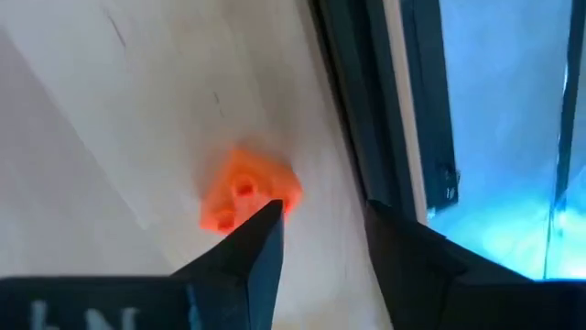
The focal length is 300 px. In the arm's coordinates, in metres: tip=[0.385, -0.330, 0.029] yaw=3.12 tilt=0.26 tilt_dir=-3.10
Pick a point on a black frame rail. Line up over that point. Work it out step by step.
Black frame rail: pixel (367, 101)
Going straight down, the gripper lands at: (294, 177)
Gap right in the picture ~ 0.029 m
Gap up in the picture ~ 0.037 m
Picture right, in the arm's axes = (cos(yaw), sin(yaw)) = (cos(3.12), sin(3.12)) = (-1.000, 0.022)
Picture up, in the arm's axes = (-sin(yaw), cos(yaw)) = (-0.022, -1.000)
Move = gap right * picture right + gap up * picture up = 0.029 * (-1.000, 0.022) + 0.037 * (-0.022, -1.000) = (-0.030, -0.036) m
New position = tip + move = (0.385, -0.330) + (-0.030, -0.036) = (0.355, -0.366) m
Length of the move = sqrt((-0.030)**2 + (-0.036)**2) = 0.047 m
Lined up before the move (within 0.02 m)? 0.047 >= 0.02, so no
